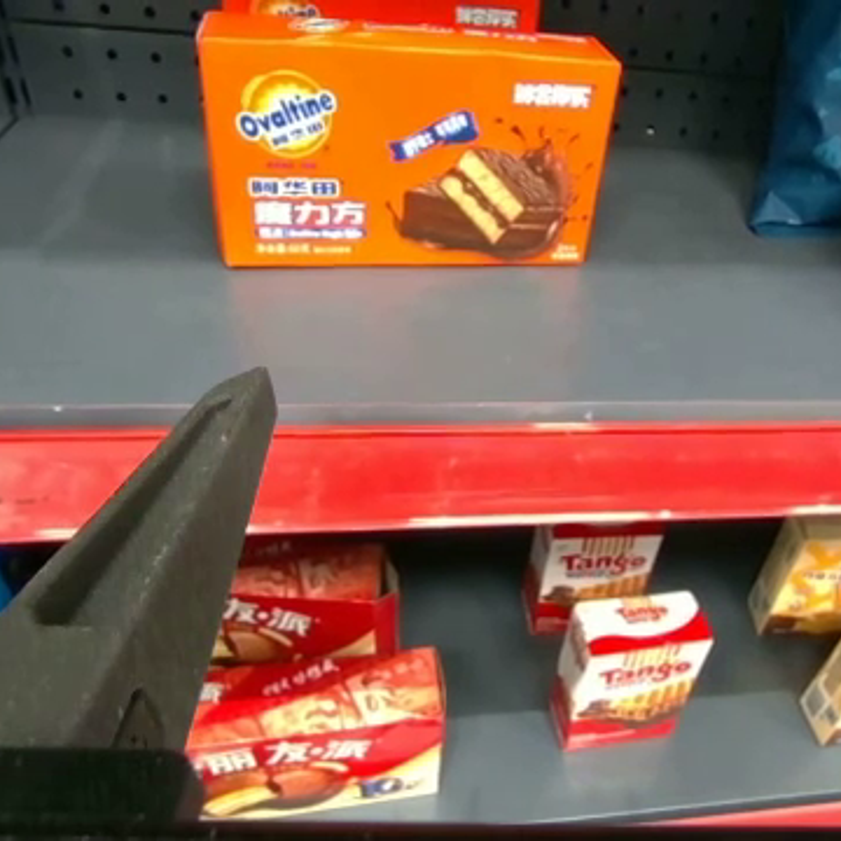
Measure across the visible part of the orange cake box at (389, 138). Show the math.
Actual size ≈ 17.2 cm
Opposite edges: (209, 138), (608, 138)
Size in the image = 608 - 209 = 399 px
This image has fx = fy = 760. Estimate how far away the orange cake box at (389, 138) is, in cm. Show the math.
Distance = focal length * actual size / size in the image = 760 * 17.2 / 399 = 32.8 cm
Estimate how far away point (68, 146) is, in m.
0.423
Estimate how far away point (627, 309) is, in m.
0.362
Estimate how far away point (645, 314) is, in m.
0.361
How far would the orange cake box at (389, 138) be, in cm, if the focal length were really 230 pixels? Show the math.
Distance = focal length * actual size / size in the image = 230 * 17.2 / 399 = 9.9 cm
